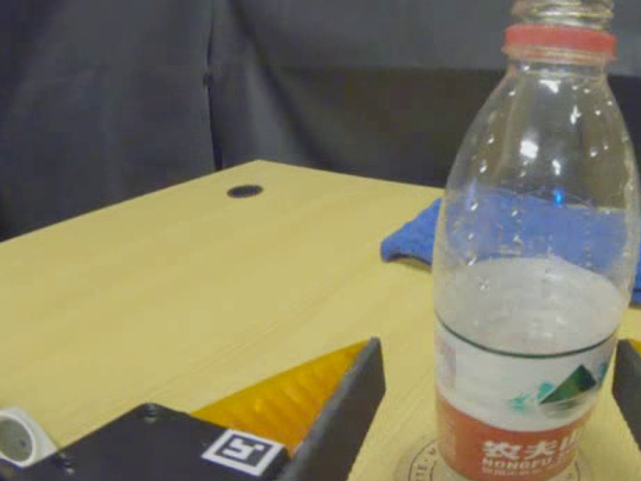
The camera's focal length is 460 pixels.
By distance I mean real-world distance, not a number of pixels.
Prompt: For the log: distance between the point at column 213, row 185 and the point at column 319, row 268?
Response: 39.0 cm.

Prompt: Now find how far the point at column 583, row 480 is from the point at column 321, row 84.
Response: 69.1 cm.

Prompt: Guess how far the point at column 319, row 268 is from the lens.
Response: 42.5 cm.

